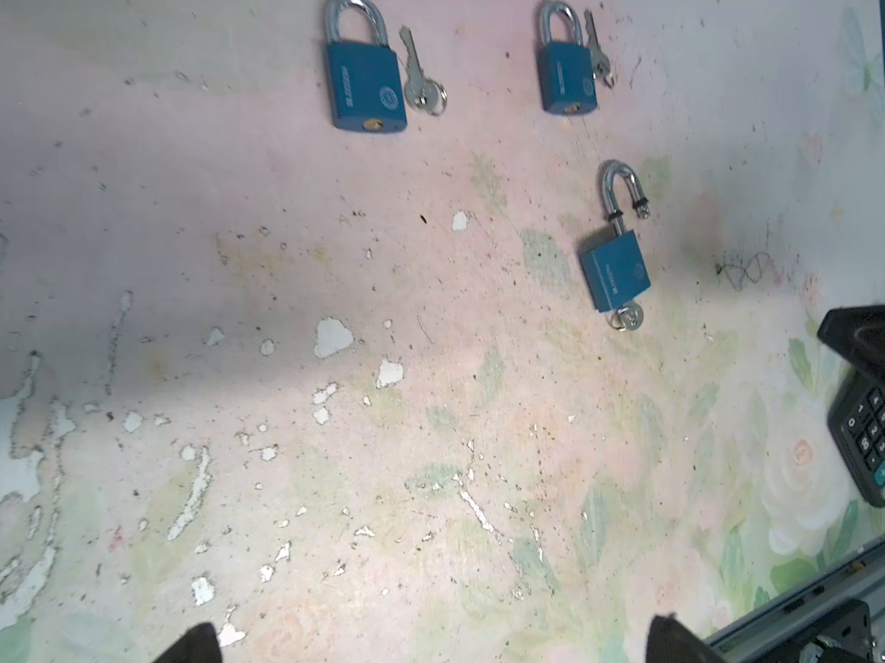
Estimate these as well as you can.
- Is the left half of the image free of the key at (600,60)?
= yes
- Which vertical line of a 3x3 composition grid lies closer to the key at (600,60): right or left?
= right
